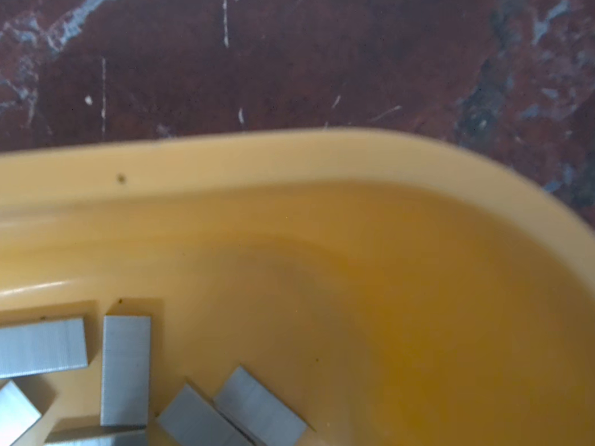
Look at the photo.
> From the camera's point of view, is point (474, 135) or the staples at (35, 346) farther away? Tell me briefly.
Point (474, 135) is deeper.
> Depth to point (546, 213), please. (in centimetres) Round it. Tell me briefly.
The depth is 6 cm.
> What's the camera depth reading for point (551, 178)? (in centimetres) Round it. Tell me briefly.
Looks like 15 cm.
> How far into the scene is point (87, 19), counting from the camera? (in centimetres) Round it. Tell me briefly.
The camera is 10 cm from point (87, 19).
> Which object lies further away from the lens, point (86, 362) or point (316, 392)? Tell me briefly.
Point (316, 392) is the more distant one.
